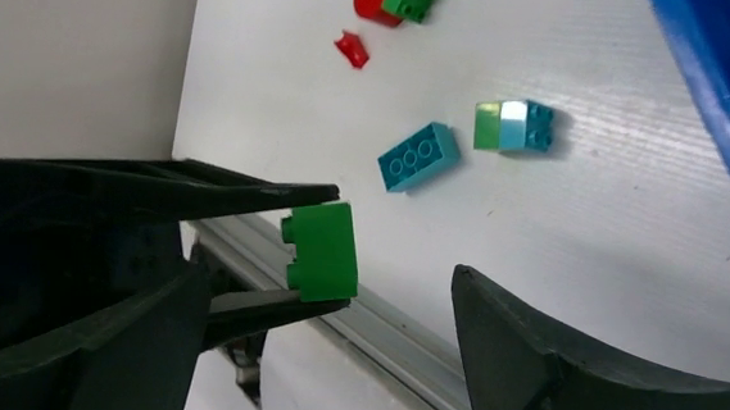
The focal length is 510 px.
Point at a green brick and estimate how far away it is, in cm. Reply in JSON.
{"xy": [321, 272], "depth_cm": 16.8}
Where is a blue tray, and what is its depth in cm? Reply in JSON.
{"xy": [710, 37], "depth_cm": 20.6}
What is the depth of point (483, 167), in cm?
37.4
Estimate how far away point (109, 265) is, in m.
0.186
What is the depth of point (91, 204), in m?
0.154
